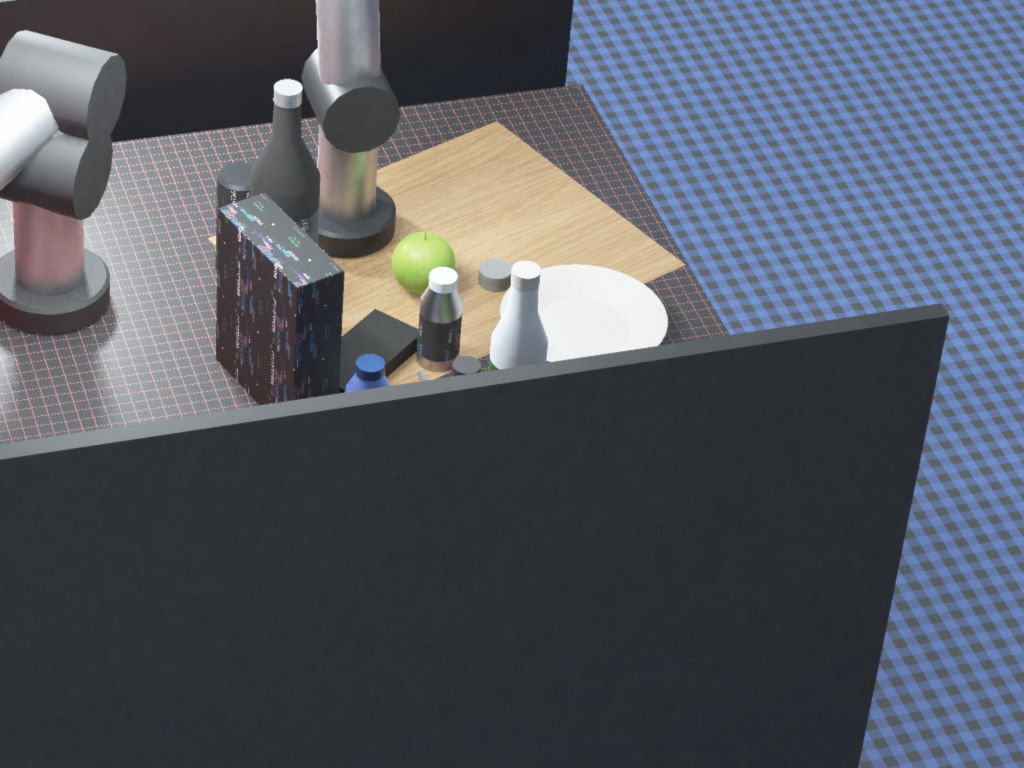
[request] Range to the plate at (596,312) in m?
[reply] around 3.57 m
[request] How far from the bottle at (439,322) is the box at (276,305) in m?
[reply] around 0.22 m
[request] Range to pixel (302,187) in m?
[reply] around 3.40 m
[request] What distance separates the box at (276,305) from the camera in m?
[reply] around 3.30 m
